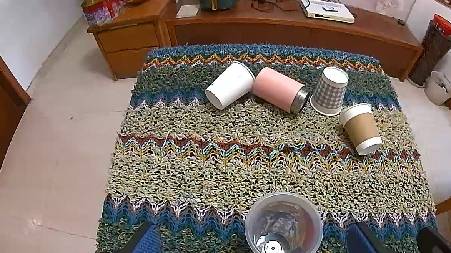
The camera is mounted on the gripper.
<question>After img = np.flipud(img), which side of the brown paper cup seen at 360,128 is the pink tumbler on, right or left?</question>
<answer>left</answer>
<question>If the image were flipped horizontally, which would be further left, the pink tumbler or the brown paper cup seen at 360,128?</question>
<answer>the brown paper cup</answer>
